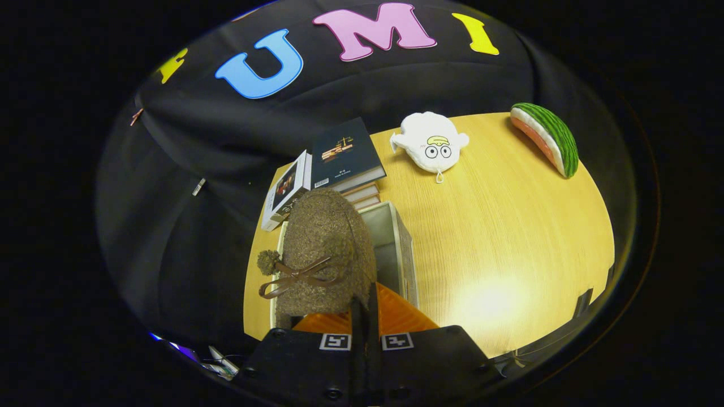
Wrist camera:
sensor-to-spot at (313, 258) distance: 12 cm
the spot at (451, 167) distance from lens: 44 cm
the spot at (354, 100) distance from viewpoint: 56 cm
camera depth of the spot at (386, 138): 60 cm
